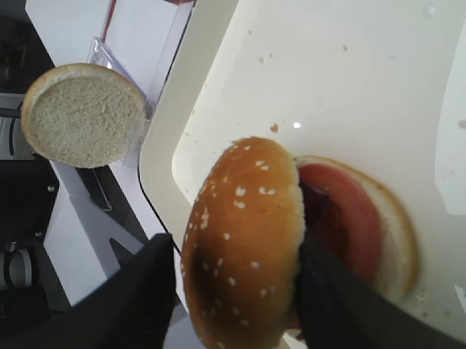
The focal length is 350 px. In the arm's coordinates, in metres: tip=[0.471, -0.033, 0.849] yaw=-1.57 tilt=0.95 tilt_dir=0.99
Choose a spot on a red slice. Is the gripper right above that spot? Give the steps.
Red slice: pixel (343, 217)
Spot straight below the gripper: (234, 261)
Offset right in the picture ≈ 0.011 m
Offset up in the picture ≈ 0.014 m
Picture right, in the arm's axes = (cos(yaw), sin(yaw)) = (cos(-1.57), sin(-1.57)) = (0.001, -1.000)
Picture up, in the arm's axes = (-sin(yaw), cos(yaw)) = (1.000, 0.001)
Move = offset right × picture right + offset up × picture up = 0.011 × (0.001, -1.000) + 0.014 × (1.000, 0.001) = (0.014, -0.011) m
New position = tip + move = (0.471, -0.033) + (0.014, -0.011) = (0.485, -0.044) m
Distance to move = √(0.014² + (-0.011)²) = 0.018 m
Lined up (within 0.02 m)? 0.018 < 0.02, so yes
